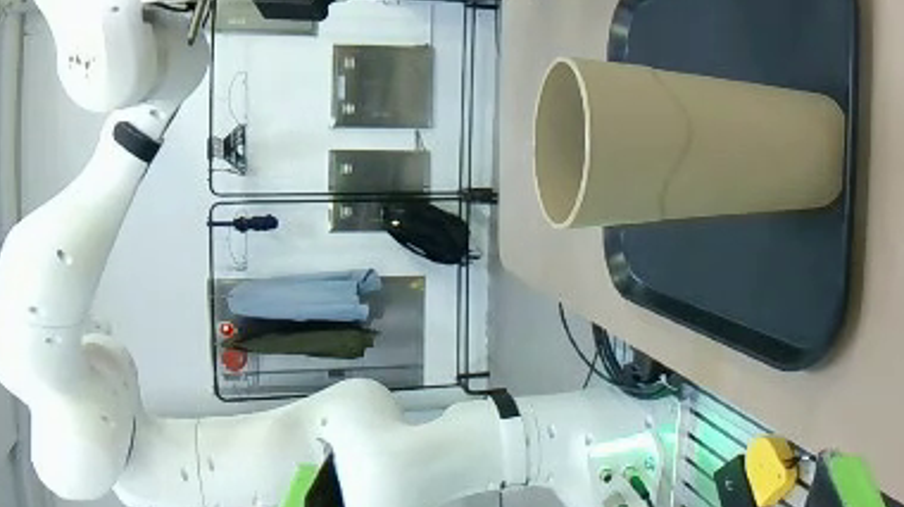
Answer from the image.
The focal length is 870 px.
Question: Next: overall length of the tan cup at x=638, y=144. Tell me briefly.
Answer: Measured along its longest side, the tan cup at x=638, y=144 is about 16.7 centimetres.

